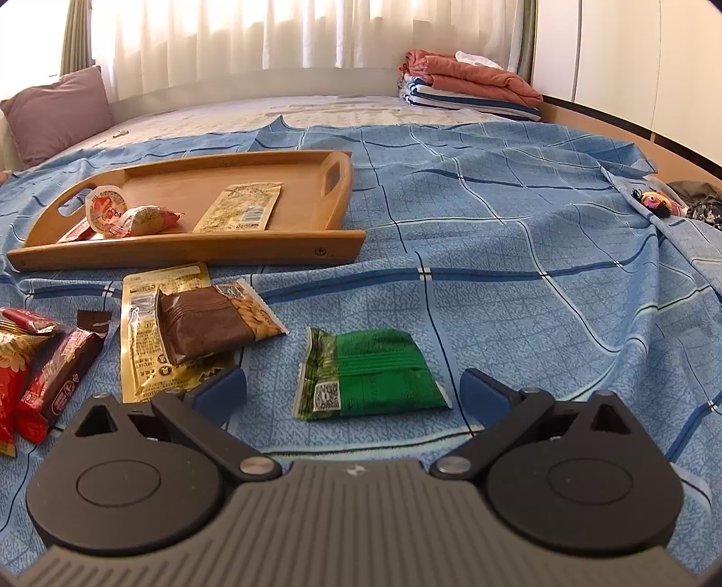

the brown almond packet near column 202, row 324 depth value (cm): 15.8
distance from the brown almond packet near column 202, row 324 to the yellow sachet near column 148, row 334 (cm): 4.2
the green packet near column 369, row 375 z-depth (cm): 14.5
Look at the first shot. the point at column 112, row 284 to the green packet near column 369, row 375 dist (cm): 18.8
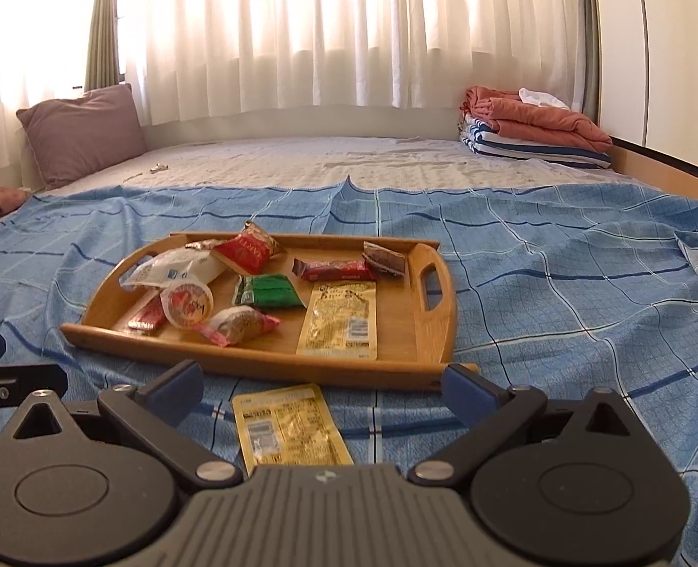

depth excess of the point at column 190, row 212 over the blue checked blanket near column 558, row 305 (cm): 27.5
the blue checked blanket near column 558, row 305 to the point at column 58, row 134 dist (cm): 164.1
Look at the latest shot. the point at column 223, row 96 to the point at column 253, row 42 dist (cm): 28.7
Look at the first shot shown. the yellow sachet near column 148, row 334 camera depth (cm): 16.5
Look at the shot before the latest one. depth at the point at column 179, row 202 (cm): 32.0
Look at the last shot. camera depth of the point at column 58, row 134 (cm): 105.5
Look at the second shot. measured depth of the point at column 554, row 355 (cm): 29.6
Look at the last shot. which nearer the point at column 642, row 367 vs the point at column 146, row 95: point at column 642, row 367
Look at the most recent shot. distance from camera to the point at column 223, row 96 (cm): 149.0
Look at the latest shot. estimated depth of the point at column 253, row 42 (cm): 136.8
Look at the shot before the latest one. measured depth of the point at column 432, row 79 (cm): 104.9
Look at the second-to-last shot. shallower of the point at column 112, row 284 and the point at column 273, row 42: point at column 112, row 284
